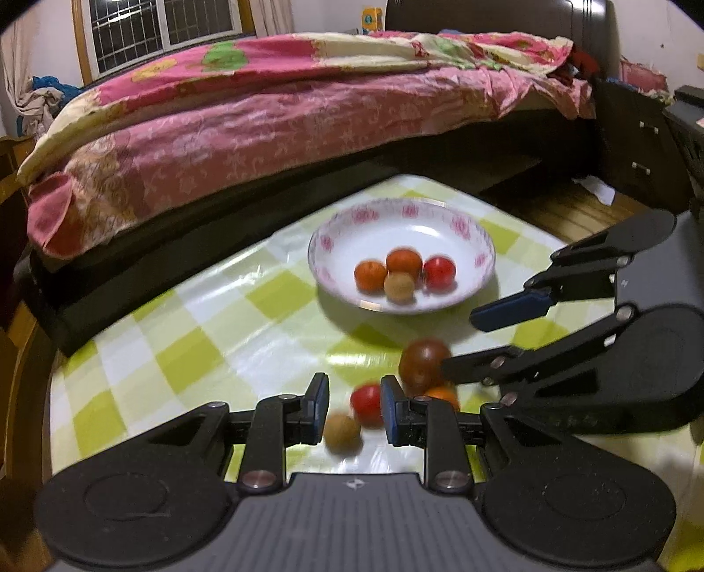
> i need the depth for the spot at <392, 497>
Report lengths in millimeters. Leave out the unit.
52
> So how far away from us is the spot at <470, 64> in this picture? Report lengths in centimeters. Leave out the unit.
59.7
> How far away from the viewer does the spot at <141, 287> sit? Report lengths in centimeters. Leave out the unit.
30.5
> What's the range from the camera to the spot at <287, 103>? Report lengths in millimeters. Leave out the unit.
341
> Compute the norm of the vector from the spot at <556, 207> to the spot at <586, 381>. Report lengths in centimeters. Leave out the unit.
109.5
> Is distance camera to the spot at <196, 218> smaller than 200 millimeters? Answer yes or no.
no
